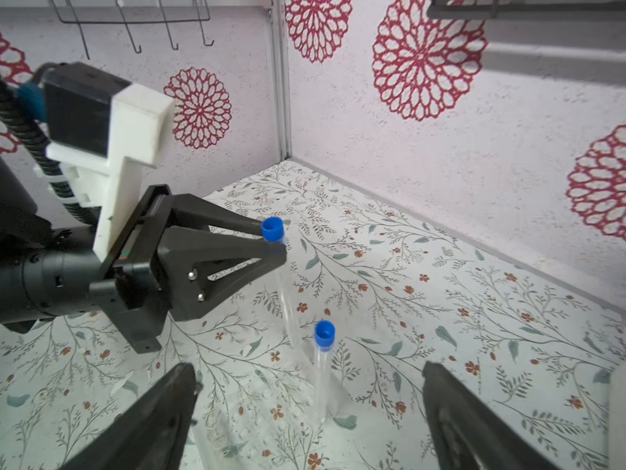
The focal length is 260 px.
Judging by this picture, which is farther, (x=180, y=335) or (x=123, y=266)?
(x=180, y=335)

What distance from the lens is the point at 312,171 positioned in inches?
28.97

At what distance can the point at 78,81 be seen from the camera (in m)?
0.11

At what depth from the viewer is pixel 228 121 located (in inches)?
26.97

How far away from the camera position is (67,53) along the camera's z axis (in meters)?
0.43

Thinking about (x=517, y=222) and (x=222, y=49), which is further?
(x=222, y=49)

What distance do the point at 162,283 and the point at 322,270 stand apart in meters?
0.33

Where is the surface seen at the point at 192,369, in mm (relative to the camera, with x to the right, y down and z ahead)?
(-44, 46, 96)

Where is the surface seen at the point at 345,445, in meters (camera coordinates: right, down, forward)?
(0.034, 0.208, 0.284)

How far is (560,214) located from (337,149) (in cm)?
47.6

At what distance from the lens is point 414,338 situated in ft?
1.22

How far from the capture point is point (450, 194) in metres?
0.55

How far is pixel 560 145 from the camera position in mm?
403

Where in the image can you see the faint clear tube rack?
(229, 423)

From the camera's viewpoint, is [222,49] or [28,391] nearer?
[28,391]

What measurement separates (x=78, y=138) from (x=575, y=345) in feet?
1.83

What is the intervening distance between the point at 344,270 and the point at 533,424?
287 mm

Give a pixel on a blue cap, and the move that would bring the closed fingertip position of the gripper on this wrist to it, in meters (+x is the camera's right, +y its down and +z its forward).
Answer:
(272, 229), offset (-0.028, -0.052, 0.097)

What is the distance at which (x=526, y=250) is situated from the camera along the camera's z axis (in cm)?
49.7
